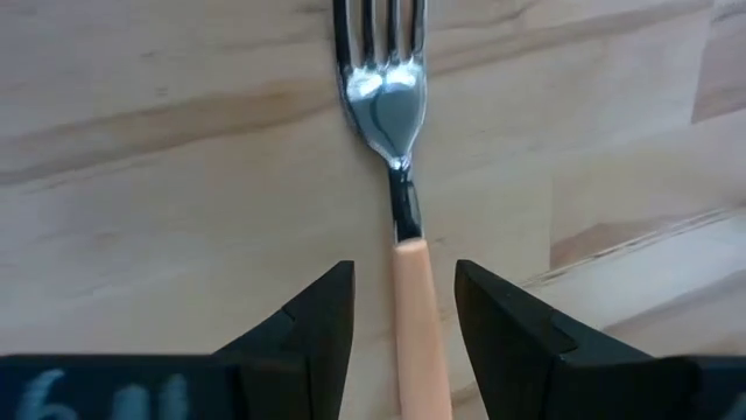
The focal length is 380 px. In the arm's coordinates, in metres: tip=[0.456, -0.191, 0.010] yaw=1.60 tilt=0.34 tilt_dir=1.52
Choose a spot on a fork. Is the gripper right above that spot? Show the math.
Fork: at (381, 83)
Spot straight below the gripper: (398, 264)
Offset right in the image ≈ -0.003 m
Offset up in the image ≈ 0.053 m
Image right, in the arm's axes = (cos(yaw), sin(yaw)) = (cos(1.60), sin(1.60)) = (-0.029, 1.000)
Image up, in the arm's axes = (-sin(yaw), cos(yaw)) = (-1.000, -0.029)
Move = offset right * image right + offset up * image up = -0.003 * (-0.029, 1.000) + 0.053 * (-1.000, -0.029) = (-0.053, -0.005) m
New position = tip + move = (0.456, -0.191) + (-0.053, -0.005) = (0.403, -0.196) m
Length of the move = sqrt((-0.053)^2 + (-0.005)^2) = 0.053 m
Lined up (within 0.02 m)? 0.053 >= 0.02, so no
